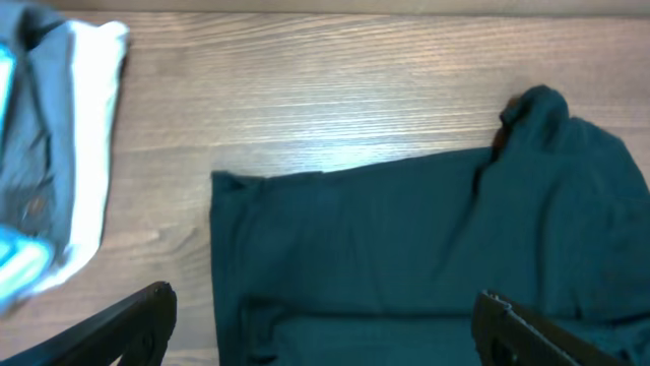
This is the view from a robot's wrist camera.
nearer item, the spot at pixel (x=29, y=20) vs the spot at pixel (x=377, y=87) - the spot at pixel (x=29, y=20)
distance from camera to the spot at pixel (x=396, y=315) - 36.4 centimetres
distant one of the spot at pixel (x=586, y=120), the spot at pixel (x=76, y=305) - the spot at pixel (x=586, y=120)
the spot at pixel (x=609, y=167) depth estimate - 41.5 centimetres
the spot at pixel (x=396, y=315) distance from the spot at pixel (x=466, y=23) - 38.7 centimetres
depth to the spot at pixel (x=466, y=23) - 44.3 centimetres
